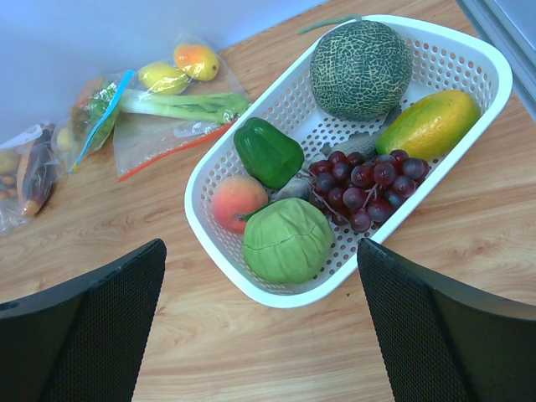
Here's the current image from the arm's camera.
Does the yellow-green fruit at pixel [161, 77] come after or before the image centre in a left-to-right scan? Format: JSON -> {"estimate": "before"}
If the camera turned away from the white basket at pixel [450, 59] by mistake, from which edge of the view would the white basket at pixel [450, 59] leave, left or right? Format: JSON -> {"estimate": "right"}
